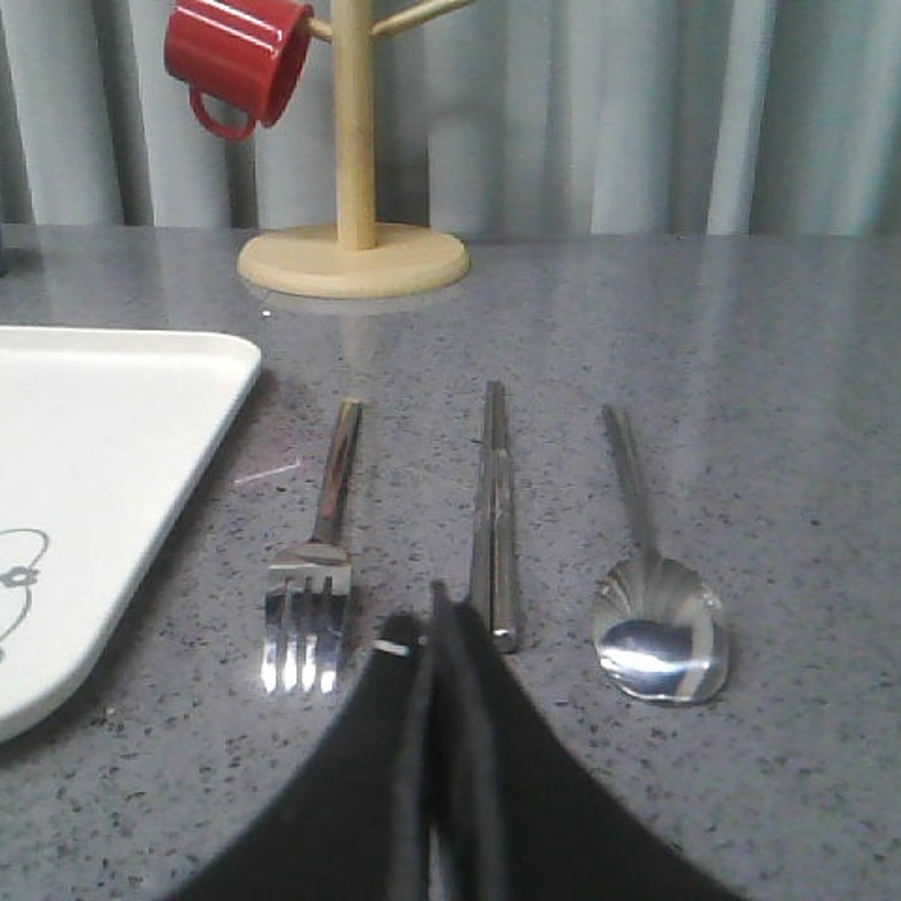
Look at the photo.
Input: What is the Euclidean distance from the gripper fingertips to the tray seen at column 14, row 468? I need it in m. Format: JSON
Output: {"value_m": 0.275}
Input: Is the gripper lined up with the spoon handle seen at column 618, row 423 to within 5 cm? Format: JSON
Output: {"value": false}
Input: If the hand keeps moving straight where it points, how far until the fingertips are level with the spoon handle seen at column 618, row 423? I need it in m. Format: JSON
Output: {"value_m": 0.263}
